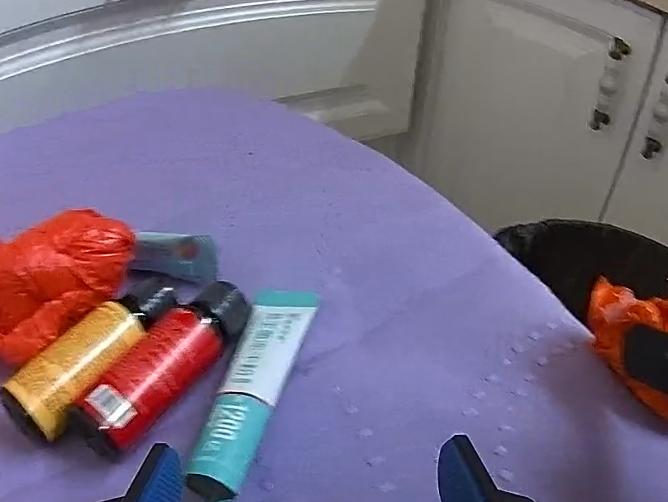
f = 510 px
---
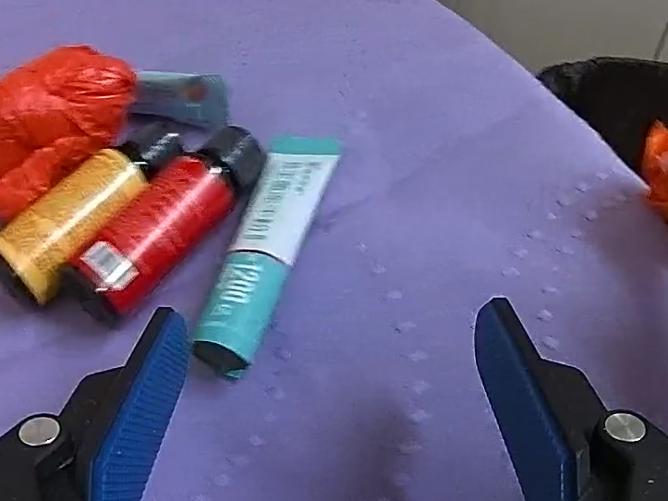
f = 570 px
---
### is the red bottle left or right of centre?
left

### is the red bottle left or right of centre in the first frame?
left

